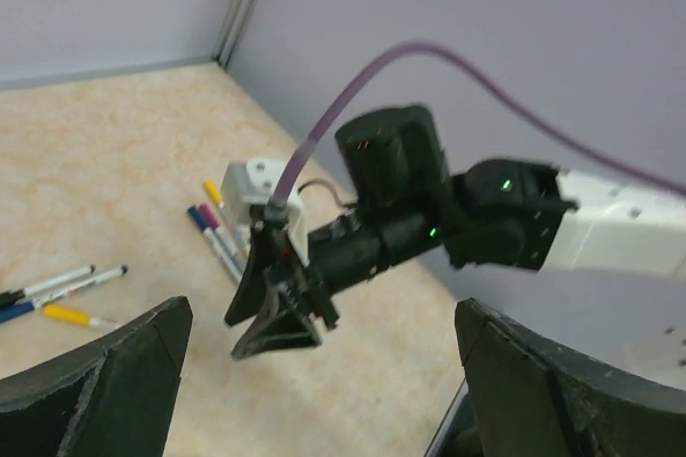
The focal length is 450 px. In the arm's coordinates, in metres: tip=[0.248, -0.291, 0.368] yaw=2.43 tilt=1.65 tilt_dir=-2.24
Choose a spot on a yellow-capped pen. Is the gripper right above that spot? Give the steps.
Yellow-capped pen: pixel (69, 315)
Where the gripper would land: below the image
Gap right in the image ≈ -0.121 m
Gap up in the image ≈ 0.174 m
Image right, in the arm's axes = (cos(yaw), sin(yaw)) = (cos(2.43), sin(2.43)) = (-0.757, 0.653)
Image up, in the arm's axes = (-sin(yaw), cos(yaw)) = (-0.653, -0.757)
Move = gap right × image right + gap up × image up = -0.121 × (-0.757, 0.653) + 0.174 × (-0.653, -0.757) = (-0.022, -0.211) m
New position = tip + move = (0.248, -0.291) + (-0.022, -0.211) = (0.226, -0.502) m
Distance to move = √((-0.022)² + (-0.211)²) = 0.212 m
Lined up (within 0.02 m)? 0.212 ≥ 0.02, so no
